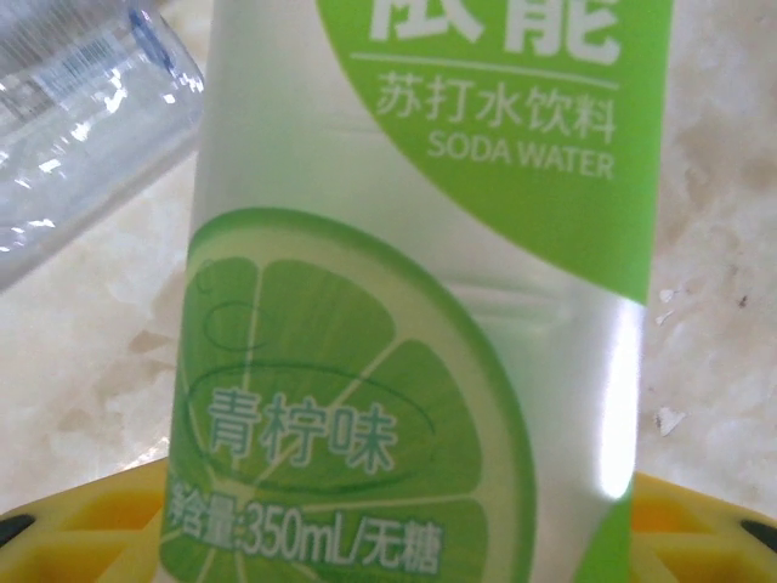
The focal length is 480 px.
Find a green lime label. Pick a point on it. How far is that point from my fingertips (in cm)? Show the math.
Where the fingertips would meet: pixel (384, 469), depth ≈ 9.4 cm
Green lime label: pixel (349, 446), depth ≈ 4.8 cm
Forward = object depth - fingertip depth = 4.8 - 9.4 = -4.6 cm
Right of the fingertips ≈ -0.4 cm
Down from the fingertips ≈ -1.9 cm
Straight-line distance = √(forward² + right² + down²) = √((-4.6)² + (-0.4)² + (-1.9)²) = 5.0 cm
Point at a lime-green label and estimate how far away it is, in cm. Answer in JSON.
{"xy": [522, 103], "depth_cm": 4.8}
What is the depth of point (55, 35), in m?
0.158
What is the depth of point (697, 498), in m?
0.070
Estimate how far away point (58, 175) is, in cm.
17.1
